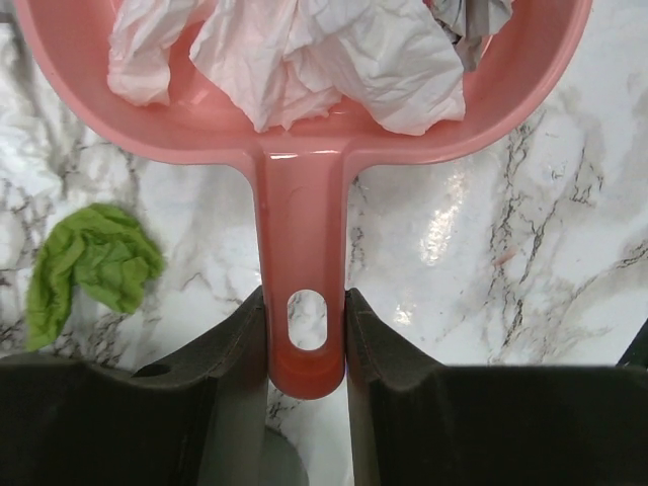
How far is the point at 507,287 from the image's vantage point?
8.66 inches

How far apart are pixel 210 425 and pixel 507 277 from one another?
196 millimetres

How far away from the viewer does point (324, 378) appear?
0.132 m

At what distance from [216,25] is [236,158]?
3.6cm

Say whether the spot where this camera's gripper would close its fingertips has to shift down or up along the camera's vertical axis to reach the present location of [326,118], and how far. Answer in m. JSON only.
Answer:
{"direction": "up", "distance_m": 0.060}

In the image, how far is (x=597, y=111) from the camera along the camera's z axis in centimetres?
18.8

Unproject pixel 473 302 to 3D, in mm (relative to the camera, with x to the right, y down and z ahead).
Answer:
(83, 31, 224)

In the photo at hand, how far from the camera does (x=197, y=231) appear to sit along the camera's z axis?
221 millimetres

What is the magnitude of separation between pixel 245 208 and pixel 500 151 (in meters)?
0.135

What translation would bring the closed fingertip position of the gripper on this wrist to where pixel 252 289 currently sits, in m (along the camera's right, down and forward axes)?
(-0.037, 0.005, 0.081)

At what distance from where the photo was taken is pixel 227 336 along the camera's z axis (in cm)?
9.6

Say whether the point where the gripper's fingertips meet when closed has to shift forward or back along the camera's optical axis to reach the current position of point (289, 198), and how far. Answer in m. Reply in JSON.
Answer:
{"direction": "back", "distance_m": 0.036}

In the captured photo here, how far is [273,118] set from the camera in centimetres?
12.1

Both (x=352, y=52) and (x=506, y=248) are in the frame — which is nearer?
(x=352, y=52)

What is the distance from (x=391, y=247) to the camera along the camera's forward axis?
21.7 centimetres

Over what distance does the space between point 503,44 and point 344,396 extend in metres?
0.209

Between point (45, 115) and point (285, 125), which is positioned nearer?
point (285, 125)

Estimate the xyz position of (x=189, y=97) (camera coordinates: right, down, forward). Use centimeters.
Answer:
(-4.4, -4.8, 12.7)

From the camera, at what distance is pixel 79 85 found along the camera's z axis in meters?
0.105

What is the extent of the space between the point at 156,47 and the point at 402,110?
73mm

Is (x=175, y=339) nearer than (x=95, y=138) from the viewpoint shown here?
No

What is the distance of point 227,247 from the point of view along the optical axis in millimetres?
223

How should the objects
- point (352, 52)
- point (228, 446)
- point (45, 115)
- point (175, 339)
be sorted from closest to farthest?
point (228, 446)
point (352, 52)
point (45, 115)
point (175, 339)

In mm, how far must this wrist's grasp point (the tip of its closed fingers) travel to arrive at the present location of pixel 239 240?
86

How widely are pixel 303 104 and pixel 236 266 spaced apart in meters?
0.127

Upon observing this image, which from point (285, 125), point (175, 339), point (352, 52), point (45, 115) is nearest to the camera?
point (352, 52)

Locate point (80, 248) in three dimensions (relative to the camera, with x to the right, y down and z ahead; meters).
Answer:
(-0.133, 0.000, 0.212)
